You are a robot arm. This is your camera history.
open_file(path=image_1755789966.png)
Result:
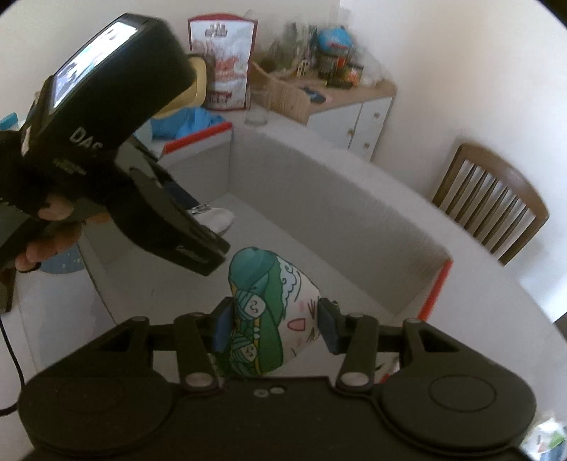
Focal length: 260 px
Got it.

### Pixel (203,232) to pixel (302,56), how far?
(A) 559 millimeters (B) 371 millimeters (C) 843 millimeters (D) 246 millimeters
(C) 843 millimeters

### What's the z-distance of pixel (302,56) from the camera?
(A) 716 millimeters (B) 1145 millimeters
(A) 716 millimeters

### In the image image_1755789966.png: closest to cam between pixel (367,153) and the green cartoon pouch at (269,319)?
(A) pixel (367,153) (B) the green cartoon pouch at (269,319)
(B) the green cartoon pouch at (269,319)

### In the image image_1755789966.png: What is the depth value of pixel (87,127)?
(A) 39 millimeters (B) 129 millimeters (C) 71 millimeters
(C) 71 millimeters

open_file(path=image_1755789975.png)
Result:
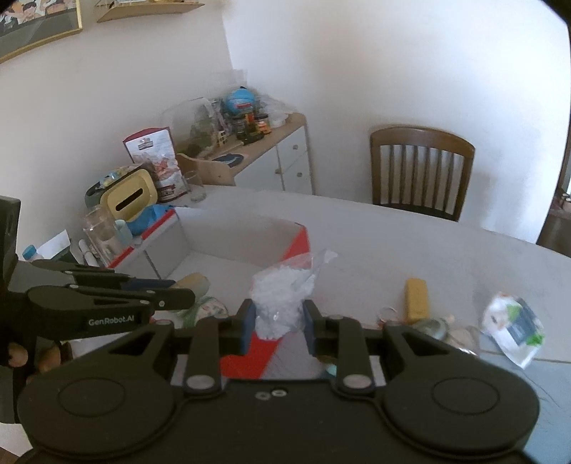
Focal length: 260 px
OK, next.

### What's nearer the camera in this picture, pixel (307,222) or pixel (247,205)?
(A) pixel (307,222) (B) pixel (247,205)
(A) pixel (307,222)

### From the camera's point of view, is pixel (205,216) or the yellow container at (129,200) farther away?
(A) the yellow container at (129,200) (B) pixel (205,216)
(A) the yellow container at (129,200)

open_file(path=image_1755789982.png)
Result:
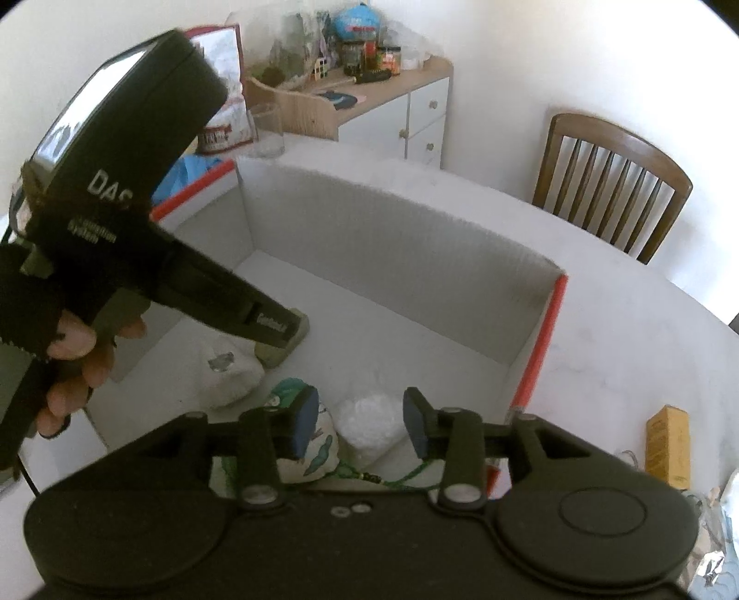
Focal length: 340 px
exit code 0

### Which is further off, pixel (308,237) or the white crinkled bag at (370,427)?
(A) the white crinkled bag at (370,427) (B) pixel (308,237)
(B) pixel (308,237)

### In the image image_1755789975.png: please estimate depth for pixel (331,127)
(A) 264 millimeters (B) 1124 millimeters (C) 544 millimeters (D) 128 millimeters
(B) 1124 millimeters

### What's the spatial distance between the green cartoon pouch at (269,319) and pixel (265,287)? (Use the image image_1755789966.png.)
15 millimeters

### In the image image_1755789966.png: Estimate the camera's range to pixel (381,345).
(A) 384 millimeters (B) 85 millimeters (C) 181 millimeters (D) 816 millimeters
(B) 85 millimeters

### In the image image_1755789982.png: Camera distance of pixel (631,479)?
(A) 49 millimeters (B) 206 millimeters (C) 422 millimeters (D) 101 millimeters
(A) 49 millimeters

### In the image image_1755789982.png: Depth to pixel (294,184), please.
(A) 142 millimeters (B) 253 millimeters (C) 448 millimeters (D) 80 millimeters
(B) 253 millimeters

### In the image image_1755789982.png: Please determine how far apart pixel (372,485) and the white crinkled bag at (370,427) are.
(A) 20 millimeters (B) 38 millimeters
(B) 38 millimeters

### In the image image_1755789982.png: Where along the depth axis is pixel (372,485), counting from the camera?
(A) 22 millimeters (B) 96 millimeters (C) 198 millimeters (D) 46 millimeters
(C) 198 millimeters

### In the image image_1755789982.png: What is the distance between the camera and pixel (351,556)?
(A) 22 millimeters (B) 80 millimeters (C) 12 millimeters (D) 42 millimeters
(D) 42 millimeters

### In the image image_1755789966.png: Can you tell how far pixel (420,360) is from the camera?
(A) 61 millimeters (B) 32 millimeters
(A) 61 millimeters

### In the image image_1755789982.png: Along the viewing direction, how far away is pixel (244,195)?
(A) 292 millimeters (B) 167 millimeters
(A) 292 millimeters

